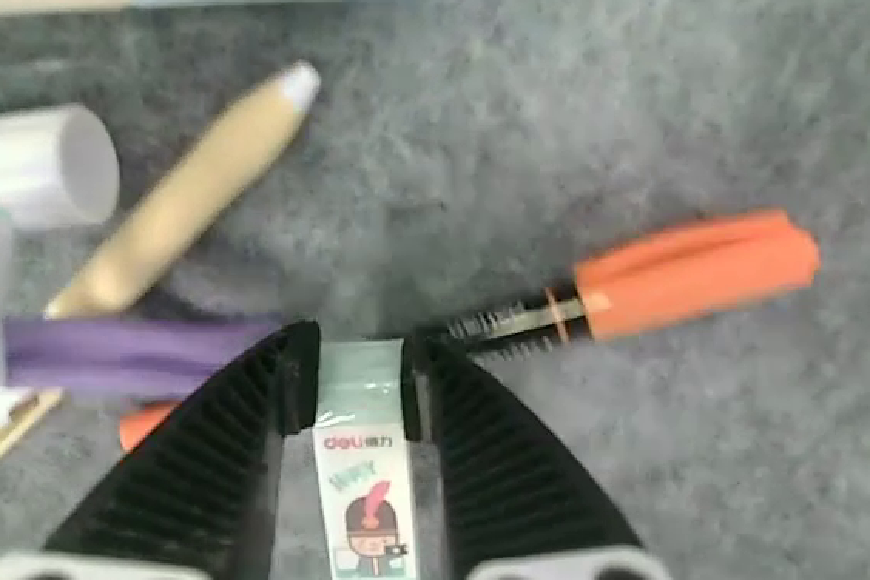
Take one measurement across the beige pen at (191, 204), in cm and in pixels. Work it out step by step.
Physical size ≈ 1.2 cm
Edge pixels: (163, 177), (212, 224)
Size in the image = √((212 - 163)² + (224 - 177)²) = 68 px
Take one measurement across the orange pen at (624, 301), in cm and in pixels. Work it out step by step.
Physical size ≈ 1.7 cm
Edge pixels: (610, 250), (633, 334)
Size in the image = √((633 - 610)² + (334 - 250)²) = 87 px
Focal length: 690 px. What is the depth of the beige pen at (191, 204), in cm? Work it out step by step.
Distance from the camera = focal length × physical size / size in the image = 690 × 1.2 / 68 = 12.2 cm
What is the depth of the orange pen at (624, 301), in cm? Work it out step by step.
Distance from the camera = focal length × physical size / size in the image = 690 × 1.7 / 87 = 13.5 cm
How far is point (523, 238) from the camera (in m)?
0.135
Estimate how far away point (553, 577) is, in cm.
7.5
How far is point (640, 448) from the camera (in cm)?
15.5
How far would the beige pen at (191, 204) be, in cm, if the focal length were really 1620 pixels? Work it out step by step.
Distance from the camera = focal length × physical size / size in the image = 1620 × 1.2 / 68 = 28.6 cm
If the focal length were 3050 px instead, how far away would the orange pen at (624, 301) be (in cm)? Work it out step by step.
Distance from the camera = focal length × physical size / size in the image = 3050 × 1.7 / 87 = 59.6 cm
